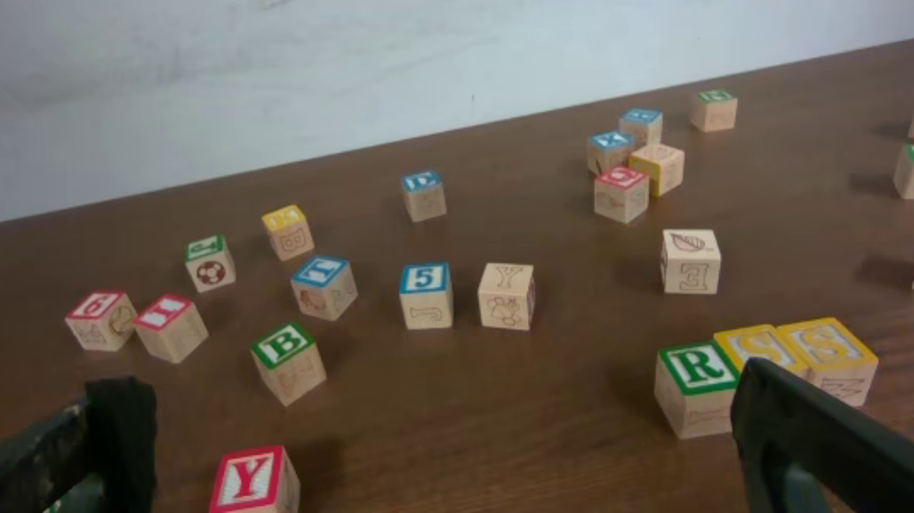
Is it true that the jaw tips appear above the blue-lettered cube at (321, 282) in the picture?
no
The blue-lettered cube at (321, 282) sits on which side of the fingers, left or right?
left
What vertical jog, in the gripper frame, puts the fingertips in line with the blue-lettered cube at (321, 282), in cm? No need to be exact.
down by 13
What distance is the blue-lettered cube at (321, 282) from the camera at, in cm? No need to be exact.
37
